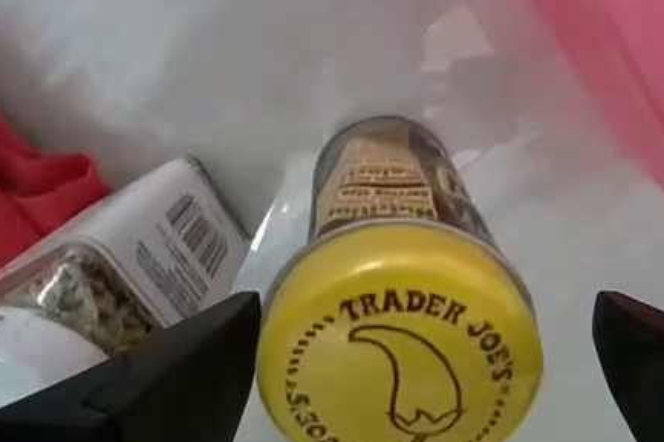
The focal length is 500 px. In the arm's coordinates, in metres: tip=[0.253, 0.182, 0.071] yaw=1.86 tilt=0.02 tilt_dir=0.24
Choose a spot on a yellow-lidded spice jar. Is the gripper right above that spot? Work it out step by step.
Yellow-lidded spice jar: at (400, 354)
Spot straight below the gripper: (432, 317)
Error right in the image: about -0.008 m
Error up in the image: about 0.013 m, after correcting for the viewing angle (in raw pixels, the point is below the landing spot)
Image right, in the arm's axes = (cos(yaw), sin(yaw)) = (cos(1.86), sin(1.86)) = (-0.285, 0.958)
Image up, in the arm's axes = (-sin(yaw), cos(yaw)) = (-0.958, -0.285)
Move = error right * image right + error up * image up = -0.008 * (-0.285, 0.958) + 0.013 * (-0.958, -0.285) = (-0.010, -0.011) m
New position = tip + move = (0.253, 0.182) + (-0.010, -0.011) = (0.243, 0.171) m
Distance to move = sqrt((-0.010)^2 + (-0.011)^2) = 0.015 m
Lined up (within 0.02 m)? 0.015 < 0.02, so yes
